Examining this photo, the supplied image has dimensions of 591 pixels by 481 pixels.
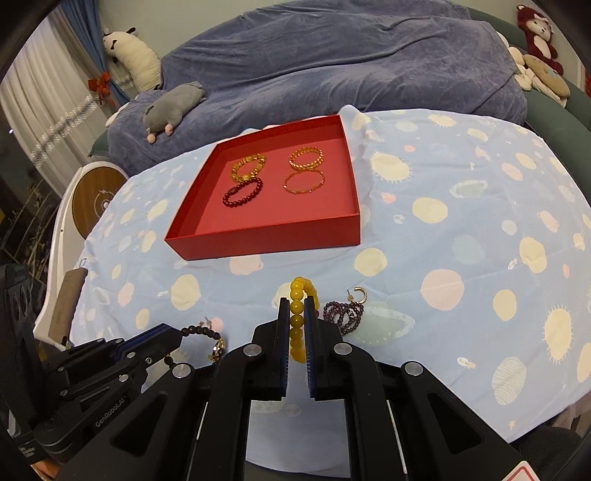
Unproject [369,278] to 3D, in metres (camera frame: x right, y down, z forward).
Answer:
(0.072, 0.029, 0.219)

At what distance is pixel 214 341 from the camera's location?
0.22 meters

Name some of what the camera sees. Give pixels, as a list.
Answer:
- yellow bead bracelet (297,322)
- dark purple bead strand (342,315)

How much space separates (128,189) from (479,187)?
858 mm

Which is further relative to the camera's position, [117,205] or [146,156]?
[146,156]

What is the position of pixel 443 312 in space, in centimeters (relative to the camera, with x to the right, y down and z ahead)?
(13.7, 5.9, 17.6)

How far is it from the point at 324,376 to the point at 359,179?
27.5 centimetres

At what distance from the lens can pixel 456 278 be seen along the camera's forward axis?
0.623 feet

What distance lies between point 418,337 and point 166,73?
6.407 feet

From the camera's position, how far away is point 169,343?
14.3 centimetres

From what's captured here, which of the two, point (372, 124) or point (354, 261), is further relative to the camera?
point (372, 124)

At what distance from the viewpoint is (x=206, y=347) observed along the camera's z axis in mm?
220

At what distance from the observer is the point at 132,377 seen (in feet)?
0.30

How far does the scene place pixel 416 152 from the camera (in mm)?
309

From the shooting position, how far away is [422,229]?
0.23 meters

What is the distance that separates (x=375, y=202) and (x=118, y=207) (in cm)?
67.4

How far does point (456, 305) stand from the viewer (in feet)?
0.58

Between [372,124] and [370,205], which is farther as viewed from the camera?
[372,124]
